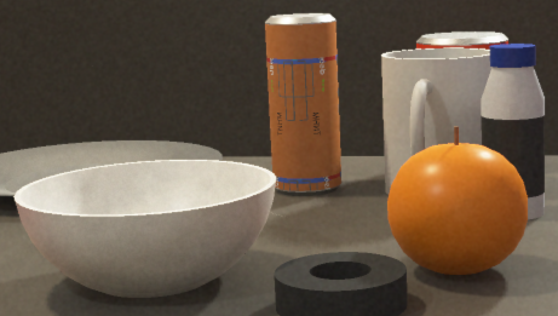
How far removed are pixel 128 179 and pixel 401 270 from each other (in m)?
0.204

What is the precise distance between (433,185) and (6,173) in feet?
1.531

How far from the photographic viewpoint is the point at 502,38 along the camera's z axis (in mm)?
841

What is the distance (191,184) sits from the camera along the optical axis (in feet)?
2.192

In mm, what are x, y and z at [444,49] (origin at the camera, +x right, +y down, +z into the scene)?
(129, -85, 823)

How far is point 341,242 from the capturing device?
26.46 inches

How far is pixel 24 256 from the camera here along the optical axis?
68.0 centimetres

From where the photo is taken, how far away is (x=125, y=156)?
96.0cm

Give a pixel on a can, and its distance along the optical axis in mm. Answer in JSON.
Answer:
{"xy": [304, 103], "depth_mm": 788}

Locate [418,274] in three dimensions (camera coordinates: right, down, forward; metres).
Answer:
(0.079, 0.066, 0.599)

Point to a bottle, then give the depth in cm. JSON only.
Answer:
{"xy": [517, 118], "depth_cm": 69.1}

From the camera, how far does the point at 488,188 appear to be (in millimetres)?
560

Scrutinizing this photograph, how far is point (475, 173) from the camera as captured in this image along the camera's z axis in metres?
0.563

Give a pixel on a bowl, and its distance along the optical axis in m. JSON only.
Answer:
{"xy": [148, 240], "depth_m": 0.539}

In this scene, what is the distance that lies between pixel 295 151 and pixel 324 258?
0.232 m

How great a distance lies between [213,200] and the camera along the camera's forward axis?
66.0 cm

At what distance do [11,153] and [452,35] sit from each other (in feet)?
1.319
